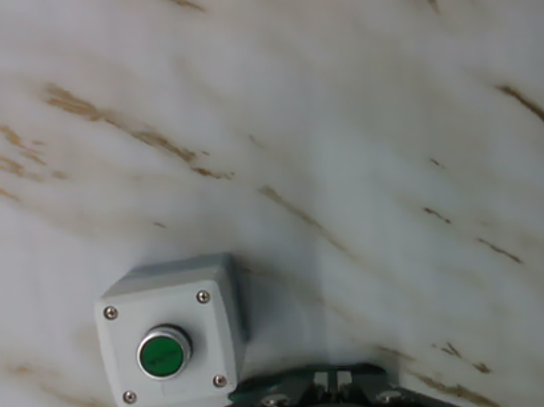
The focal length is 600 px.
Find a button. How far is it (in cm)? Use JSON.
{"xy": [164, 351], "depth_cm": 32.2}
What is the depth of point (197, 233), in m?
0.395
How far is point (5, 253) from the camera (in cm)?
38.7
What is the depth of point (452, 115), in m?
0.396
